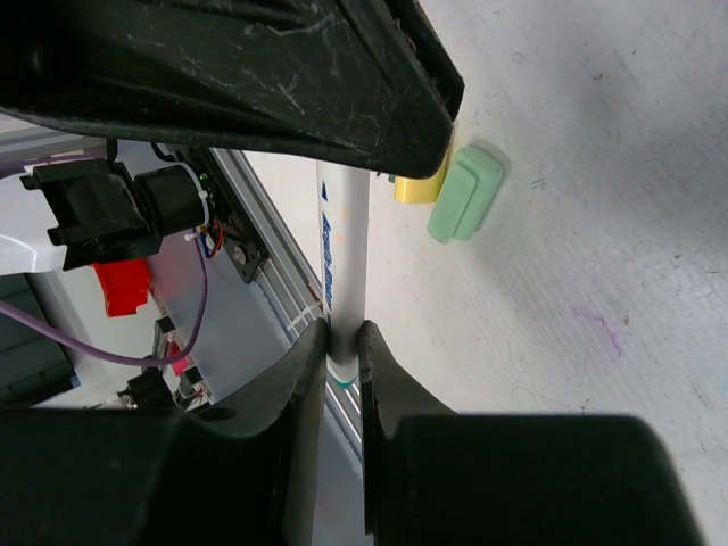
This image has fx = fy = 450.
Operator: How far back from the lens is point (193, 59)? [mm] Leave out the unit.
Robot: 78
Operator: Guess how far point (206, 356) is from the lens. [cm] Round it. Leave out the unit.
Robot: 75
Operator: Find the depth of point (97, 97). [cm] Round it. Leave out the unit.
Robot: 8
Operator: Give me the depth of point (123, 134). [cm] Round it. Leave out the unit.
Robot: 8
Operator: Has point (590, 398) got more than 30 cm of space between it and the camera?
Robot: No.
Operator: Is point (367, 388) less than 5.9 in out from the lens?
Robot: Yes.
